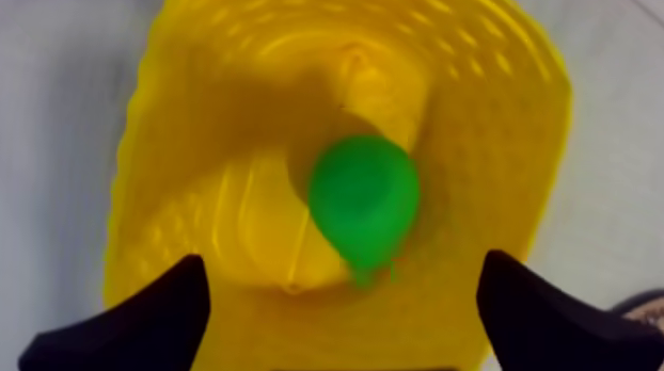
What's the camera depth reading for the yellow basket @ (494, 116)? Use centimetres.
20.7 cm

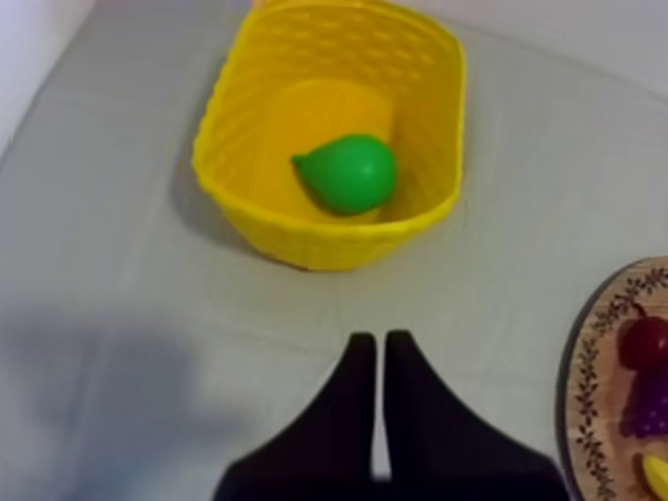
What's the camera depth reading for the green pear @ (350, 172)? Use centimetres.
42.8 cm

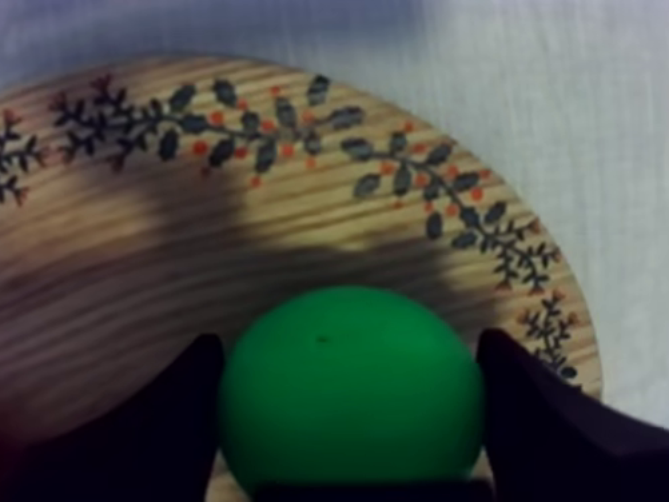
What's the camera depth reading for the pear @ (349, 389)? Use centimetres.
11.1 cm

